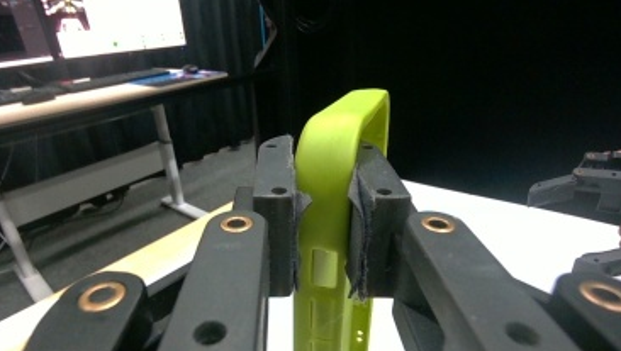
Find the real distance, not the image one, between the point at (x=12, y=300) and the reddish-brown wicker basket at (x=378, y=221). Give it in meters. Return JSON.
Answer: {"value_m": null}
What's the depth of the point at (x=33, y=251) in this frame in meters? Return JSON.
Answer: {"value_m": 1.66}
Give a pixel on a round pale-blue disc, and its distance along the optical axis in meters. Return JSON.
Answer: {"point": null, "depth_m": null}
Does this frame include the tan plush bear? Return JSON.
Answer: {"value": false}
Along the viewing direction, how far away is the case in meters? Return JSON.
Answer: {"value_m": 0.10}
Work out how far the point at (x=455, y=180) is from the camera's viewpoint. Give it in meters. Return JSON.
Answer: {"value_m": 1.24}
